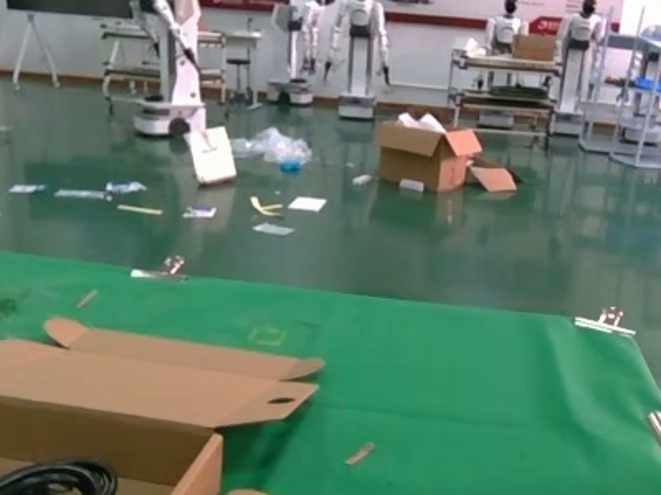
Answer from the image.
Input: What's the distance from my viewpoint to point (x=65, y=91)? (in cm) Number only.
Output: 681.9
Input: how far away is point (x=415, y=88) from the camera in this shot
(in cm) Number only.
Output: 654.0
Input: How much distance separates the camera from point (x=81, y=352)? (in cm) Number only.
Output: 67.9
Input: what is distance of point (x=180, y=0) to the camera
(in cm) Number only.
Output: 513.3
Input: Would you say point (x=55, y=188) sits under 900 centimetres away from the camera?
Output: yes
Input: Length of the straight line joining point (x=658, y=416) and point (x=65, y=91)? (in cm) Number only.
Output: 711.3
